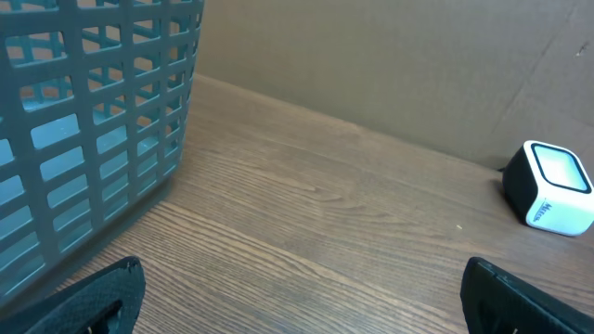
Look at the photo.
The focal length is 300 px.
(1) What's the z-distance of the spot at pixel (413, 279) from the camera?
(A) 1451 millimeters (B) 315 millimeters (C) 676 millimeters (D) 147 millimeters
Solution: (B)
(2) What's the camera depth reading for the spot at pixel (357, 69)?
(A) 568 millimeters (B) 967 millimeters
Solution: (A)
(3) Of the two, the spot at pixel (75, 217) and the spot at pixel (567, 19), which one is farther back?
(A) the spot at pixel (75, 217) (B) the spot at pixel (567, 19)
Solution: (B)
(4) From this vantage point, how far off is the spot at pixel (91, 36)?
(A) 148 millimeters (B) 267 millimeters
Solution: (B)
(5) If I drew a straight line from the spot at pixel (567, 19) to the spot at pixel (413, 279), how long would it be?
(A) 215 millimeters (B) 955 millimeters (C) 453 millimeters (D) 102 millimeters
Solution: (C)
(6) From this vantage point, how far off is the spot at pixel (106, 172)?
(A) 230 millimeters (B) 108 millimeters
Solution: (A)
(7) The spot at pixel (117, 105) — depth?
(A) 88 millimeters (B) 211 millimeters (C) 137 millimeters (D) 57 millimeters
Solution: (B)
